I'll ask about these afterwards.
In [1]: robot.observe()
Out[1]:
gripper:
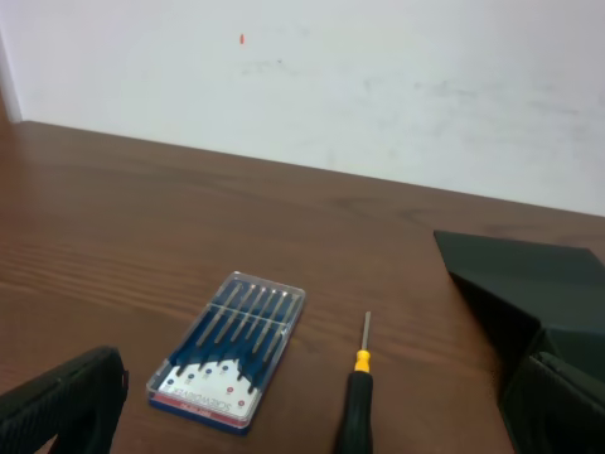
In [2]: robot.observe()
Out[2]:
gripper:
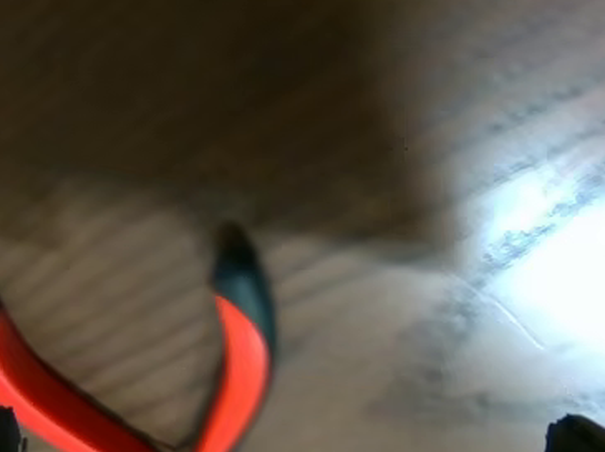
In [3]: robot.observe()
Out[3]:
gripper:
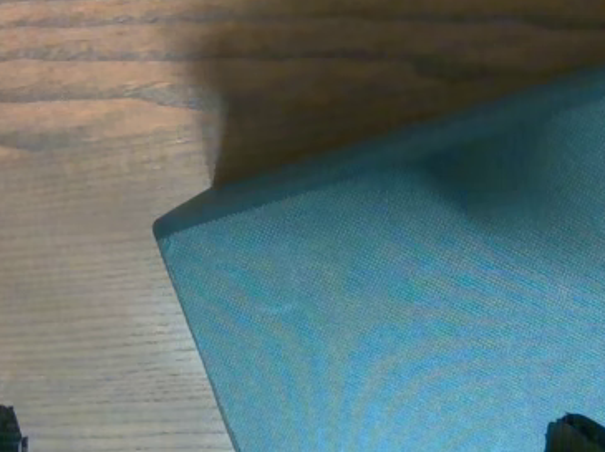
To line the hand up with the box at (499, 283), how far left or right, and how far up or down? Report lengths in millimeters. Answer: 58 millimetres right; 1 millimetre up
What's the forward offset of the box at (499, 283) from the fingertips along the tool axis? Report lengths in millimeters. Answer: 55 millimetres
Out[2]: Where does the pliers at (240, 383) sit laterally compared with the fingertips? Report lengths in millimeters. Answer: 10 millimetres left
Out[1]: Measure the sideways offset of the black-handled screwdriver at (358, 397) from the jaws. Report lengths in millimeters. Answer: 22 millimetres right
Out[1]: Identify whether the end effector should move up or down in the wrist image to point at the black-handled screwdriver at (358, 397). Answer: Down
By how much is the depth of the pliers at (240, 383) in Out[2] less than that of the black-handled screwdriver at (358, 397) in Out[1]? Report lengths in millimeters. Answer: 141 millimetres
